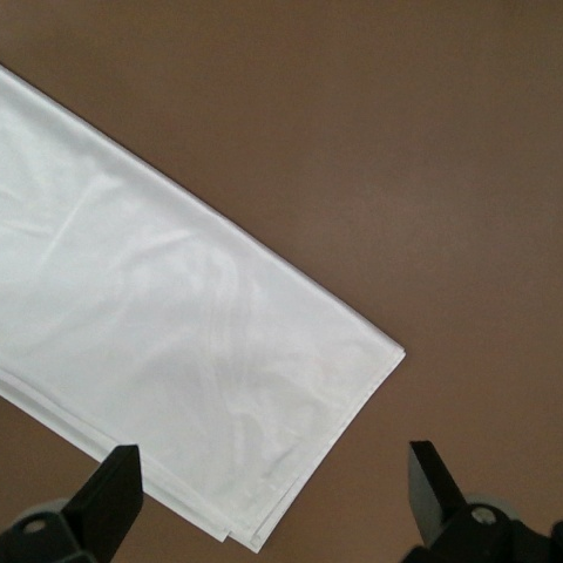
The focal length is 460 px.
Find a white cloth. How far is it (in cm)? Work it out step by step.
Position in the image: (109, 304)
Edge pixels: (19, 405), (170, 181)
Apparent size = √((170 - 19)² + (405 - 181)²) = 270 px
Actual size ≈ 35.2 cm
Depth = focal length × actual size / apparent size = 460 × 35.2 / 270 = 60.0 cm
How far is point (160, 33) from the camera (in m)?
0.567
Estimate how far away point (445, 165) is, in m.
0.573
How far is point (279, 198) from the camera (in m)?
0.575
